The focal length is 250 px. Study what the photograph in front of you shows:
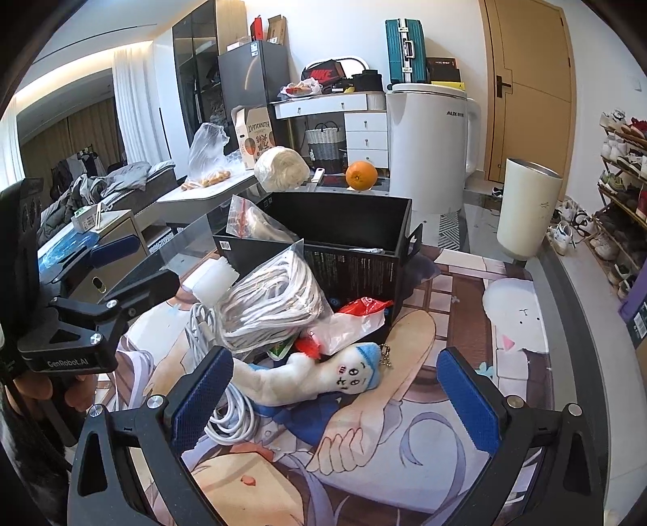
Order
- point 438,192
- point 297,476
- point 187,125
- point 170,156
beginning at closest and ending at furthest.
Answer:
1. point 297,476
2. point 438,192
3. point 187,125
4. point 170,156

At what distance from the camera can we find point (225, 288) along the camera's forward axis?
185 mm

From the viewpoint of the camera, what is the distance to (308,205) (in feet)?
0.972

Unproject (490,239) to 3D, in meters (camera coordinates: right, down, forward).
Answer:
(0.237, -0.063, 0.323)

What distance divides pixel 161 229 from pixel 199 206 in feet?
3.353

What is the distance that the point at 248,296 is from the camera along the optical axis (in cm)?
18.2

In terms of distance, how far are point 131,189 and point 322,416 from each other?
1913 mm

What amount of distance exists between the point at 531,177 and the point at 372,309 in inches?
9.72

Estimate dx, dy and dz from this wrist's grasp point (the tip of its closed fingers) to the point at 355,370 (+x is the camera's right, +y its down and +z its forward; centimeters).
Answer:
(1.2, 2.2, 2.6)

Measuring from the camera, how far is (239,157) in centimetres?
121.5

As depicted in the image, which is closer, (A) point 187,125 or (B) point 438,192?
(B) point 438,192

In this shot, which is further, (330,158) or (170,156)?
(170,156)

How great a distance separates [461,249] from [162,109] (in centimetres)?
370.1

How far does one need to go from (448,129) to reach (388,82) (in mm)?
1809

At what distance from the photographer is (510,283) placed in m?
0.240

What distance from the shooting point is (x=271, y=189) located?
0.522 m

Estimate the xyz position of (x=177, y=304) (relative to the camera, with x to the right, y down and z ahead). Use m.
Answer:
(-0.192, 0.029, 0.257)

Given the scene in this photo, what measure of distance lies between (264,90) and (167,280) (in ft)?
7.615

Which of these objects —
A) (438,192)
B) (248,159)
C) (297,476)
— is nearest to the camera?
(297,476)

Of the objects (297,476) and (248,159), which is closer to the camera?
(297,476)

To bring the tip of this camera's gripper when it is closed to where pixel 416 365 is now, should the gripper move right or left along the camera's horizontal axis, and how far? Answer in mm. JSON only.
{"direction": "right", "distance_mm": 63}

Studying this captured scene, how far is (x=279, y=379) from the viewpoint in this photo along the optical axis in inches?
5.77

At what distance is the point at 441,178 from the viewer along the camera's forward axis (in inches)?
14.19

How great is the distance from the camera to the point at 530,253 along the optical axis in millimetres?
262

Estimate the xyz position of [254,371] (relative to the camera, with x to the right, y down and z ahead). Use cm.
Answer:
(-5.2, 5.8, 14.6)

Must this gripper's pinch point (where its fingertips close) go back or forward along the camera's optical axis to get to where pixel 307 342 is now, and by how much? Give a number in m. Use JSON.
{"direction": "forward", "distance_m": 0.031}

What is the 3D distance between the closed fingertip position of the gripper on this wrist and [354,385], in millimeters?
46
